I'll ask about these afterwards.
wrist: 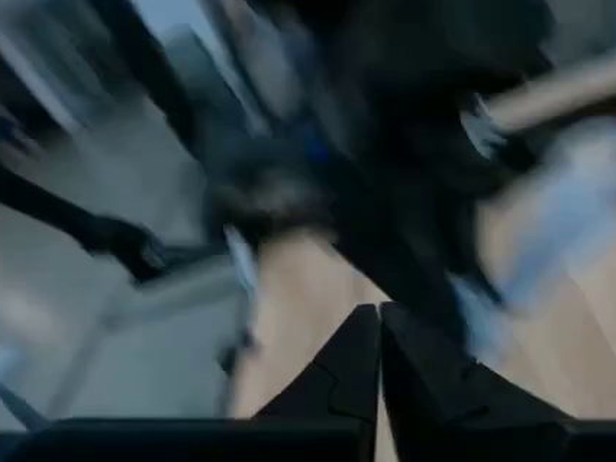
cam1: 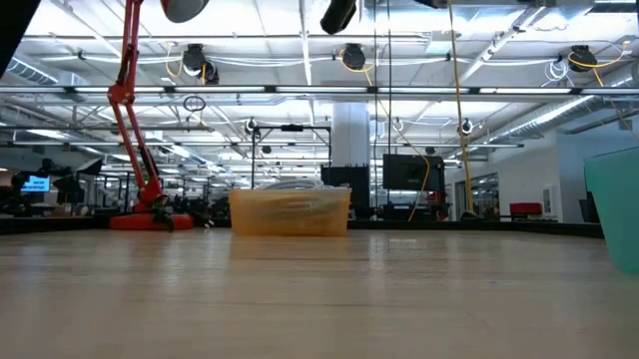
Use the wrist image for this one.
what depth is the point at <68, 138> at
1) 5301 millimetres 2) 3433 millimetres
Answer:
1) 5301 millimetres
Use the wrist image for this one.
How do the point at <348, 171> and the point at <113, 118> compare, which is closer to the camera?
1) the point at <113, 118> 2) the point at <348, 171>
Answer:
2) the point at <348, 171>
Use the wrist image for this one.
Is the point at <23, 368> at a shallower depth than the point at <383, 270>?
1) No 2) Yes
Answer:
1) No
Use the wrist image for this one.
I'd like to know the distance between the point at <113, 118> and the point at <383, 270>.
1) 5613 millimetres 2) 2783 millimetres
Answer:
1) 5613 millimetres
